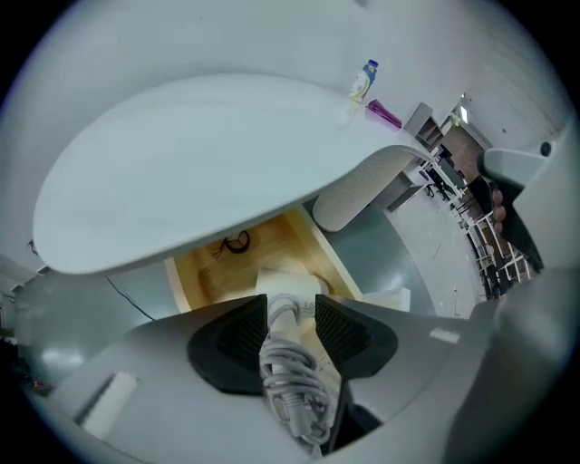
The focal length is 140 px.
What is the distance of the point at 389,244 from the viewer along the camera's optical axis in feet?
3.777

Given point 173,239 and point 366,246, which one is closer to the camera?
point 173,239

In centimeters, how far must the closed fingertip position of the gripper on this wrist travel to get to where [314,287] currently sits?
10.9

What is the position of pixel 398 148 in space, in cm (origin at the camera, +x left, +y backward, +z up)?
(-21.1, -20.0, 16.0)

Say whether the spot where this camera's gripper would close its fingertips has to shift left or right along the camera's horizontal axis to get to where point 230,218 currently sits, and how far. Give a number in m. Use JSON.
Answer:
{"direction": "left", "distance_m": 0.030}

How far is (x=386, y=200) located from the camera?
1282 mm

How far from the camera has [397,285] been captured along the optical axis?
0.989 metres

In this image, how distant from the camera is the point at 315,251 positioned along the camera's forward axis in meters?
0.226

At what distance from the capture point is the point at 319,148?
0.290ft

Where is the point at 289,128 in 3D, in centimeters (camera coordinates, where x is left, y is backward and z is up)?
(0.0, -9.6, 8.4)

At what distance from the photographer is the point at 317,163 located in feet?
0.253

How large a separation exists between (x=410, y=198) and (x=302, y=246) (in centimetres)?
213.6

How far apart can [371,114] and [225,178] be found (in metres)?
0.496

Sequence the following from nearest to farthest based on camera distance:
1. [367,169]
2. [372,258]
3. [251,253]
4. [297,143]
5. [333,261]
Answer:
1. [297,143]
2. [333,261]
3. [251,253]
4. [367,169]
5. [372,258]

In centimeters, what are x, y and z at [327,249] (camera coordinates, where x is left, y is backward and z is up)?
(-5.8, -20.5, -3.0)

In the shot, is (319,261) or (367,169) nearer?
(319,261)

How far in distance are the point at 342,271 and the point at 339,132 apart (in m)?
0.181

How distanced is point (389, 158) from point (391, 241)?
1038 mm

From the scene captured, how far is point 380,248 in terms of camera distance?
1102mm

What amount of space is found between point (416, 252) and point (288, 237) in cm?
170.6

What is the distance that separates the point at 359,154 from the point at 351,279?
0.170m

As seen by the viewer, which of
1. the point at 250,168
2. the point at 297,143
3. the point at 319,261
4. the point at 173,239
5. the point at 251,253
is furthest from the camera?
the point at 251,253

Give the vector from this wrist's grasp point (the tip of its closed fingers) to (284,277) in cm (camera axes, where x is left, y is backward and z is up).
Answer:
(1.7, -10.3, -2.3)

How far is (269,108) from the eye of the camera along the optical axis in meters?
0.117

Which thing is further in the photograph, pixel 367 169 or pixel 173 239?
pixel 367 169

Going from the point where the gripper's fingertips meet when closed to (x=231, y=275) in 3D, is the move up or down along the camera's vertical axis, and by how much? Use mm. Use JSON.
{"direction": "down", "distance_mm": 32}

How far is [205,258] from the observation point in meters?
0.237
